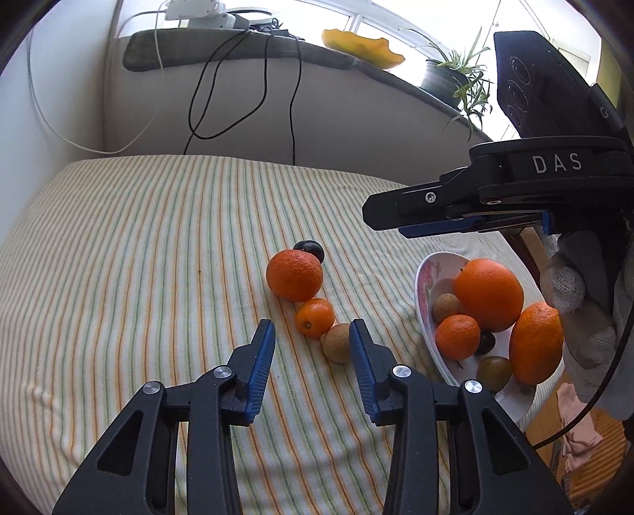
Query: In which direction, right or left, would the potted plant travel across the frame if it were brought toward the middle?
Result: left
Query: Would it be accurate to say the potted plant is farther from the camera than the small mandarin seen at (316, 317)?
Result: yes
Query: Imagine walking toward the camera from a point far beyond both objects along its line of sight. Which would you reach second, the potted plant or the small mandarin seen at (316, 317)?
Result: the small mandarin
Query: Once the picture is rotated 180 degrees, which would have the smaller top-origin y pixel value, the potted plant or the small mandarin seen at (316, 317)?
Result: the small mandarin
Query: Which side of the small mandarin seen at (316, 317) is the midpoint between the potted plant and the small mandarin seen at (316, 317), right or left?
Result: right
